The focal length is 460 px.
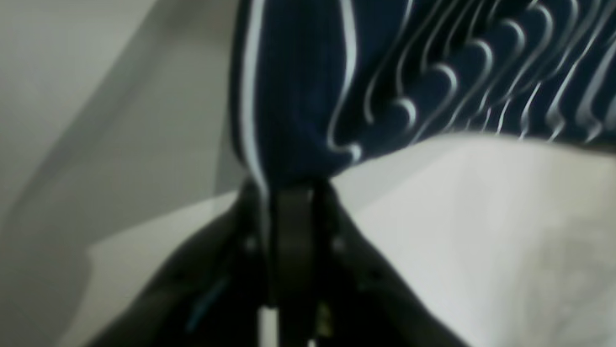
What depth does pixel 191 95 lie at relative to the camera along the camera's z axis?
0.208 m

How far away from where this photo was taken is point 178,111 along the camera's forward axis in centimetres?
20.7

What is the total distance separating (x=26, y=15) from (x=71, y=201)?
78mm

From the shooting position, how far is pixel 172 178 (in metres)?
0.207

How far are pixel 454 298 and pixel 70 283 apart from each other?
0.187m

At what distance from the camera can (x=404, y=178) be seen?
9.01 inches

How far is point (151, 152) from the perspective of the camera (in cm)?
20.3

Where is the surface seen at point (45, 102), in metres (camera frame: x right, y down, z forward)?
(-0.111, -0.030, 0.192)

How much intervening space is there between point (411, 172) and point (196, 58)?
0.114 m

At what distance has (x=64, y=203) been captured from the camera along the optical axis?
0.194 m

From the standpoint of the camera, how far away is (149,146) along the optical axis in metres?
0.203

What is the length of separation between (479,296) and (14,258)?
0.737 feet

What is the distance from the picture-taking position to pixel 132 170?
0.202 meters

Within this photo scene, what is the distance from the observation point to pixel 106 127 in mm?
198

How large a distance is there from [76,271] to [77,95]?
0.251ft

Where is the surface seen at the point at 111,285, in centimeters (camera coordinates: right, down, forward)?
(-8.9, 5.0, 19.9)

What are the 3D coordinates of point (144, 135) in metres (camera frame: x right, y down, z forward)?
(-0.073, -0.017, 0.203)
